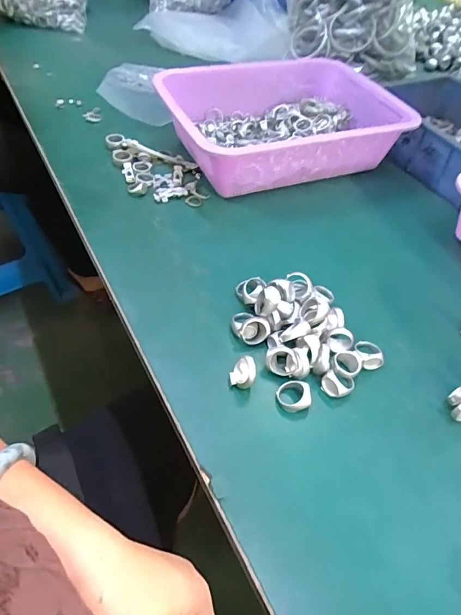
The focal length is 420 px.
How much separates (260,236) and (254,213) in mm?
41

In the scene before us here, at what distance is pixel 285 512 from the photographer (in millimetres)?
288

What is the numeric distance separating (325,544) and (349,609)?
36 millimetres

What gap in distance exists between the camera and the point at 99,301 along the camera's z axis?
1.250 meters

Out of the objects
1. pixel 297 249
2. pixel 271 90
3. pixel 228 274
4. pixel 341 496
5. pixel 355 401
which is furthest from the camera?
pixel 271 90

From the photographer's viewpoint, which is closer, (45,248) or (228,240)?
(228,240)

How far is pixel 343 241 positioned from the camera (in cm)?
50.6

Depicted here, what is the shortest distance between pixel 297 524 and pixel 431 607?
90 millimetres

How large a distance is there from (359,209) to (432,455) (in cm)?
32.9

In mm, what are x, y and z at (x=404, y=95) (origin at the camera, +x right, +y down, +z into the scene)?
(274, -334, 658)

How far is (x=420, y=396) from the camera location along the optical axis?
1.162 ft

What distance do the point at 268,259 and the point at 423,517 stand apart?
0.277m

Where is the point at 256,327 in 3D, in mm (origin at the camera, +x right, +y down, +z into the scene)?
(23, 18, 375)

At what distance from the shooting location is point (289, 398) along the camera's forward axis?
0.338 m

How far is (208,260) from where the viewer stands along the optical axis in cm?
44.0

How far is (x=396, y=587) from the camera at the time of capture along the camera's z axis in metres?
0.262

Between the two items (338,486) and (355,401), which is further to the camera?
(355,401)

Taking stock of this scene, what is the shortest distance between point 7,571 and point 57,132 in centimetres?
61.3

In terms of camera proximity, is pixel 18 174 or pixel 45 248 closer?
pixel 18 174

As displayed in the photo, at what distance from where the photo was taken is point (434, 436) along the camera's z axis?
33.2 cm

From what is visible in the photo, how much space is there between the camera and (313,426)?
1.082ft

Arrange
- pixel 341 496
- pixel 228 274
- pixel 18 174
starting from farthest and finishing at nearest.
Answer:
pixel 18 174 → pixel 228 274 → pixel 341 496

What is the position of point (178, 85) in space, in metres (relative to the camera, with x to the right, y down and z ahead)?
(-0.070, -0.297, 0.559)
